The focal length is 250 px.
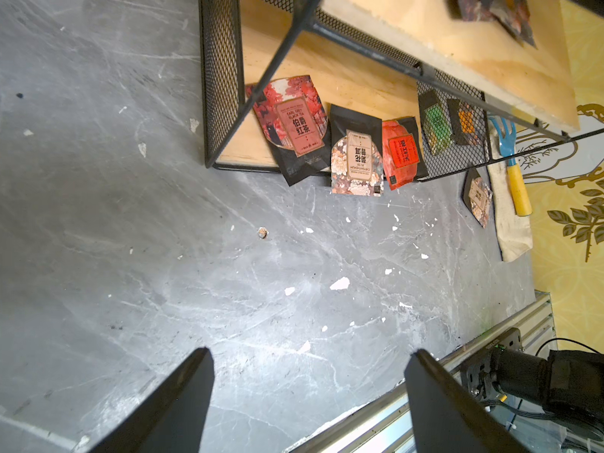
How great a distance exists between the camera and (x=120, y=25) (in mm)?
189

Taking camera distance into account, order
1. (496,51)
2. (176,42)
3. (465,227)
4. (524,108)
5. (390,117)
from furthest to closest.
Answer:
(465,227) > (390,117) > (176,42) > (524,108) > (496,51)

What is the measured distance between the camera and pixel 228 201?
0.22 m

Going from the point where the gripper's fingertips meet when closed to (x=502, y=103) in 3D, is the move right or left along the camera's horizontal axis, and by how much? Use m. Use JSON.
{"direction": "right", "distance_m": 0.128}

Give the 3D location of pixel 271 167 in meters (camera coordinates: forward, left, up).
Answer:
(0.235, 0.027, 0.052)

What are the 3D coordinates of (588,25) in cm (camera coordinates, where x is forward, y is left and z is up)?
(50.6, -60.1, 39.6)

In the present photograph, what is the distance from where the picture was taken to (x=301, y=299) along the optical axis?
0.25 metres

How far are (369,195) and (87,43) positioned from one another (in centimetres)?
27.1

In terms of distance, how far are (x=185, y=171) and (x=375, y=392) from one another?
296 mm

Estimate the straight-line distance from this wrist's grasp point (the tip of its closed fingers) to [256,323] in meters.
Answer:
0.14

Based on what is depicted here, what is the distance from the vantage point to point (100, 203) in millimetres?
176

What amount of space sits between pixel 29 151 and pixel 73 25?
8.9 cm

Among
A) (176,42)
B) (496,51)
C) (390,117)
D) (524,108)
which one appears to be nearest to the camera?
(496,51)

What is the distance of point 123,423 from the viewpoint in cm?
6.5

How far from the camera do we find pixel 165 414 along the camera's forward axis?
0.225 ft

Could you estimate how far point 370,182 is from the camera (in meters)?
0.29

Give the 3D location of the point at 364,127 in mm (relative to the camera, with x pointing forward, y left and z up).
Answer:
(287, -72, 107)

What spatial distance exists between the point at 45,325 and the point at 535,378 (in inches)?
21.36

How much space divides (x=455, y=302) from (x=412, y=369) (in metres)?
0.37

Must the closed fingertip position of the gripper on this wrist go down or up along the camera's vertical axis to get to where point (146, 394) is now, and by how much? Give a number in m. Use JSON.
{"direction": "down", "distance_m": 0.062}

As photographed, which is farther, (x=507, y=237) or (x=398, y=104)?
(x=507, y=237)

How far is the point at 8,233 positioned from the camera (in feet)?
0.50

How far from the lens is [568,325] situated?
577 mm

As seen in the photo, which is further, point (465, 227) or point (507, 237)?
point (507, 237)

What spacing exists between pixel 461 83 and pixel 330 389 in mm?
269

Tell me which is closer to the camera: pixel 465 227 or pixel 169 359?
pixel 169 359

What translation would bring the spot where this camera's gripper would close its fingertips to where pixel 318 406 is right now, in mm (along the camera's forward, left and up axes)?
(157, -15, -118)
